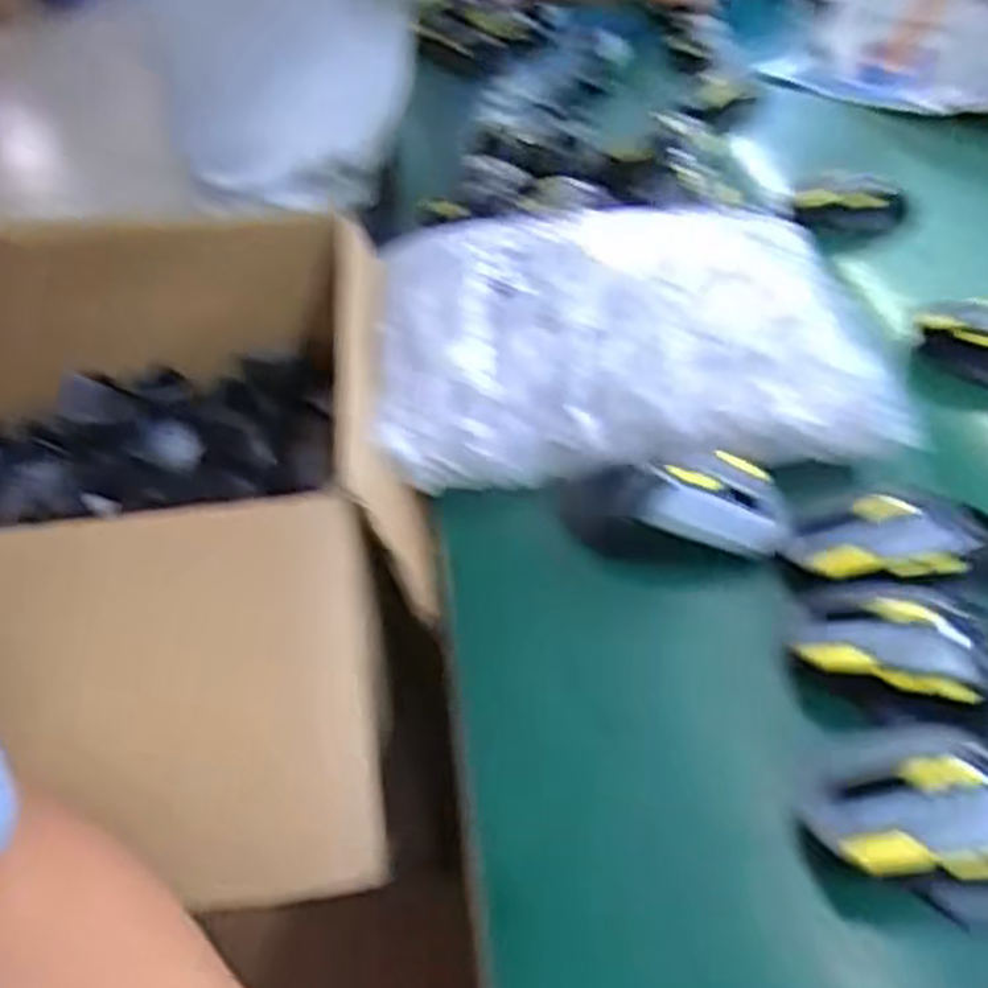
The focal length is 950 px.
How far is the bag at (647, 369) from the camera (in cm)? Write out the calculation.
Edge pixels: (377, 430), (907, 389)
True size ~ 34.0 cm
Size in the image = sqrt((907 - 377)**2 + (430 - 389)**2) = 532 px
Distance = focal length * true size / size in the image = 950 * 34.0 / 532 = 60.7 cm
